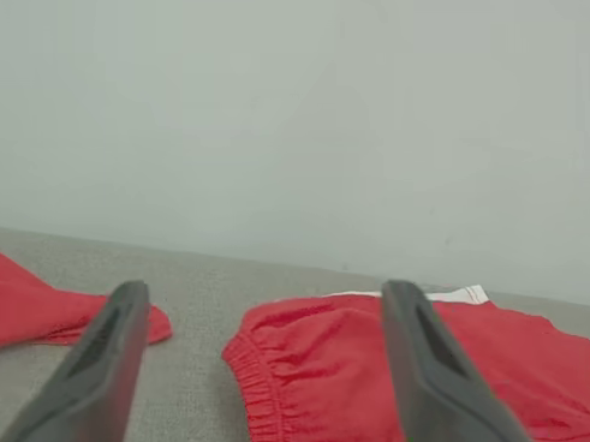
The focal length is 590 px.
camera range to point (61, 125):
577 millimeters.
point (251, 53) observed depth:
581 millimeters.
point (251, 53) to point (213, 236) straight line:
200 millimeters.
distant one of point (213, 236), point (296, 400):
Point (213, 236).
